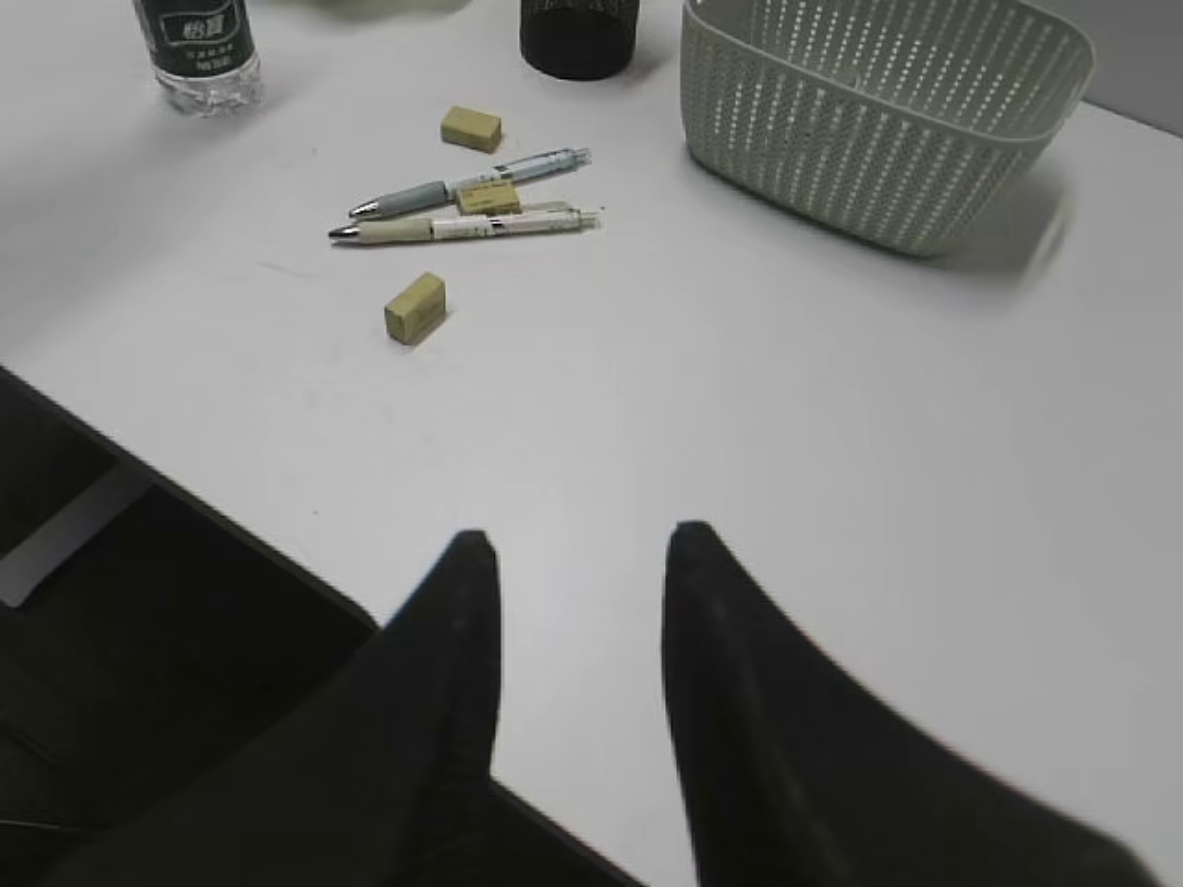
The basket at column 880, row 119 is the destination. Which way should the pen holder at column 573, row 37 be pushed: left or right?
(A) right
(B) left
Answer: (A) right
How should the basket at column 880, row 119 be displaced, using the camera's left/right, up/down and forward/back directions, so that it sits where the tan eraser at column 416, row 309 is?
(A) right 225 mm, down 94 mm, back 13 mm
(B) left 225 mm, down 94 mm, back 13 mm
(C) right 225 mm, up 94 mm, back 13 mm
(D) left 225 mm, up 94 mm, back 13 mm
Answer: (B) left 225 mm, down 94 mm, back 13 mm
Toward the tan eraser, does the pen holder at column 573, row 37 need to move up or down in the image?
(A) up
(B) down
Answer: (B) down
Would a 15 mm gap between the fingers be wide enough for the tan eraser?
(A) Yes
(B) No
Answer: (B) No
